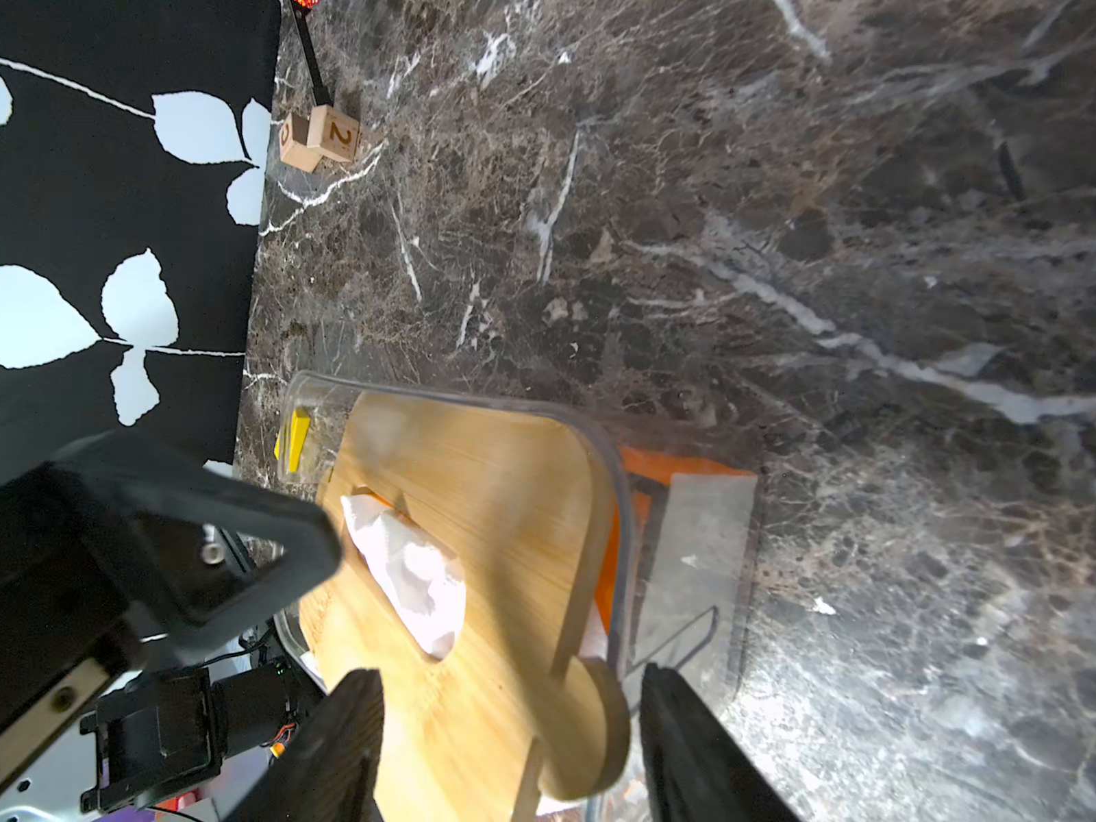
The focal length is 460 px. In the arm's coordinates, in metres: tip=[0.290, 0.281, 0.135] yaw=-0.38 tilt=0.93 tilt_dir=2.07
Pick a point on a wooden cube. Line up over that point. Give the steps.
Wooden cube: pixel (334, 132)
Where the gripper would land: (531, 675)
Gap right in the image ≈ -0.289 m
Gap up in the image ≈ 0.295 m
Image right, in the arm's axes = (cos(yaw), sin(yaw)) = (cos(-0.38), sin(-0.38)) = (0.929, -0.371)
Image up, in the arm's axes = (-sin(yaw), cos(yaw)) = (0.371, 0.929)
Move = gap right * image right + gap up * image up = -0.289 * (0.929, -0.371) + 0.295 * (0.371, 0.929) = (-0.159, 0.381) m
Goal = tip + move = (0.290, 0.281) + (-0.159, 0.381) = (0.131, 0.662) m
Distance to move = sqrt((-0.159)^2 + 0.381^2) = 0.413 m
Lined up already (within 0.02 m)? 0.413 >= 0.02, so no
